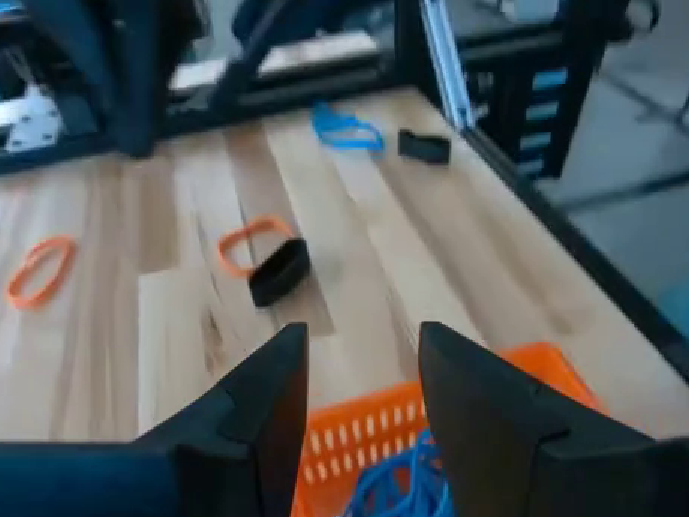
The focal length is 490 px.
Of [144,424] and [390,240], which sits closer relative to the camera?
[144,424]

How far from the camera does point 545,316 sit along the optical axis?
1.060 feet

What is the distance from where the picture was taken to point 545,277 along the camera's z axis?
13.64 inches

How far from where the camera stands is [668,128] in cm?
191.5

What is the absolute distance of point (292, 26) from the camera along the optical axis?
0.484 meters

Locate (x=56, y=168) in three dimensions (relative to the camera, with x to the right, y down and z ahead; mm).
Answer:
(-299, -93, 489)

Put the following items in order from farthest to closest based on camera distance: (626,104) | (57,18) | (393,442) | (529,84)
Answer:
(626,104)
(529,84)
(393,442)
(57,18)

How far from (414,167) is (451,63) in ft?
0.415

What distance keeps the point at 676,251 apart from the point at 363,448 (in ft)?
5.128

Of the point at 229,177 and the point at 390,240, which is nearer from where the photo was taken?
the point at 390,240

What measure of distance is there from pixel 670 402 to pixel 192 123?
18.81 inches

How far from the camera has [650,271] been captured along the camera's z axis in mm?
1410

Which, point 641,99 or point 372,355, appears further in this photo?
point 641,99

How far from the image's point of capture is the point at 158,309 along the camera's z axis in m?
0.348

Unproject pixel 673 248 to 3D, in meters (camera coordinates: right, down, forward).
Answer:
(0.974, -0.031, 1.467)

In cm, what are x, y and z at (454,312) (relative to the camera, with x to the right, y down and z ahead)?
(7.4, 3.6, 33.0)

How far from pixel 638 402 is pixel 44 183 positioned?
20.89 inches

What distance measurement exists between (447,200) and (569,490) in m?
0.373

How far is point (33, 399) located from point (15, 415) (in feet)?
0.043

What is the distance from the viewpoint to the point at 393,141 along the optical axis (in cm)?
48.2

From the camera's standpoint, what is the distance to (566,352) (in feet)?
0.994

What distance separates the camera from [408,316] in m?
0.330

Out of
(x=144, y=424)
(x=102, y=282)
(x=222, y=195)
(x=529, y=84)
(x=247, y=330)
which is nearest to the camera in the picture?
(x=144, y=424)
